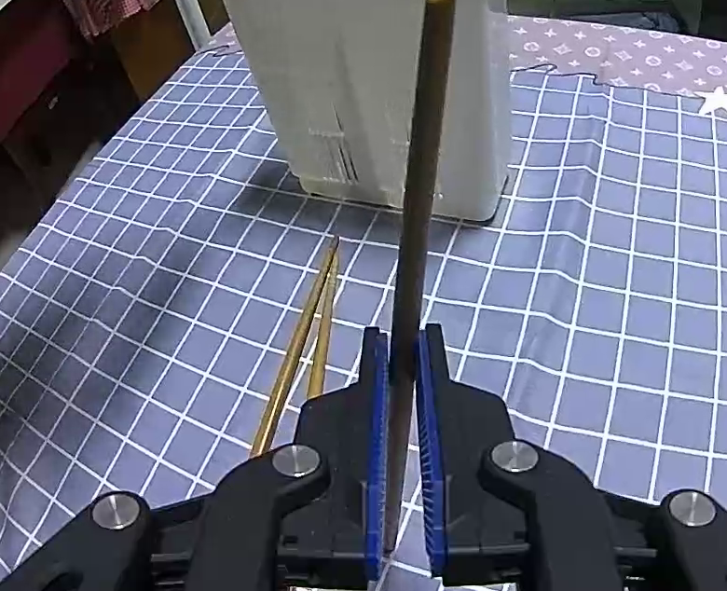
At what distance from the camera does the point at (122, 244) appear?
15.6 in or so.
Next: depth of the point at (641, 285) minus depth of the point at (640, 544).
by 8.5 in
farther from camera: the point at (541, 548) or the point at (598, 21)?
The point at (598, 21) is more distant.
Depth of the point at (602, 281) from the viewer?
11.6 in or so.
